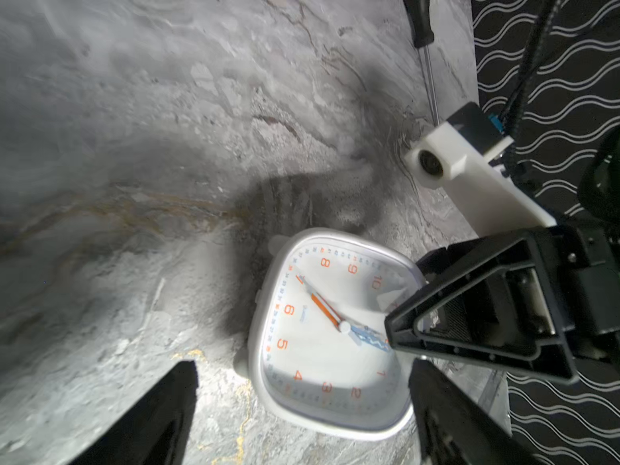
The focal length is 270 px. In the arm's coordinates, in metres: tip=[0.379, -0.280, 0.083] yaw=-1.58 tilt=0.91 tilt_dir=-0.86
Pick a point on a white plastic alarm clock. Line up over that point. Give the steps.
White plastic alarm clock: at (329, 374)
Spot straight below the gripper: (246, 348)
Gap right in the image ≈ 0.043 m
Gap up in the image ≈ -0.020 m
Image right, in the arm's axes = (cos(yaw), sin(yaw)) = (cos(-1.58), sin(-1.58)) = (-0.009, -1.000)
Image up, in the arm's axes = (-sin(yaw), cos(yaw)) = (1.000, -0.009)
Move = gap right * image right + gap up * image up = 0.043 * (-0.009, -1.000) + (-0.020) * (1.000, -0.009) = (-0.020, -0.043) m
Target = tip + move = (0.379, -0.280) + (-0.020, -0.043) = (0.359, -0.323) m
Distance to move = sqrt((-0.020)^2 + (-0.043)^2) = 0.047 m
Lined up to begin with (within 0.02 m)? 0.047 >= 0.02, so no
